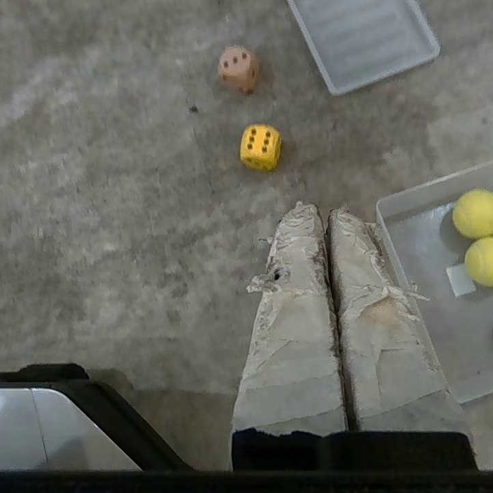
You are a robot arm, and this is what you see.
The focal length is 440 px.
Please work out how wide the chunky yellow die at pixel (261,137) is. About 0.056m.
Any idea how wide the pinkish-tan die at pixel (239,64) is? About 0.061m.
Tell me the distance between the chunky yellow die at pixel (261,137) and the pinkish-tan die at pixel (239,64). About 0.124m.
